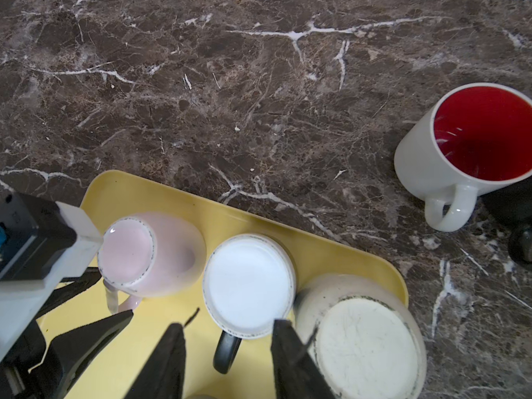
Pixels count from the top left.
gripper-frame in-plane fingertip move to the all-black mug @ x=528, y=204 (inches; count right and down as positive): (10.4, 1.2)
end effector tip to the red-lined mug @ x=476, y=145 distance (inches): 12.7
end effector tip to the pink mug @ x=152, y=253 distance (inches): 5.1
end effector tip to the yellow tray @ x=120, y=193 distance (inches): 11.4
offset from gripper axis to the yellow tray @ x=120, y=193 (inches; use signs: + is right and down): (-5.4, 3.0)
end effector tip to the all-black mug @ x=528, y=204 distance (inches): 11.7
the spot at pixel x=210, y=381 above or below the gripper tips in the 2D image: below
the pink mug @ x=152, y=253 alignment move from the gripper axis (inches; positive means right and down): (-2.3, 2.1)
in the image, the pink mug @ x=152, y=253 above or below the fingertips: above
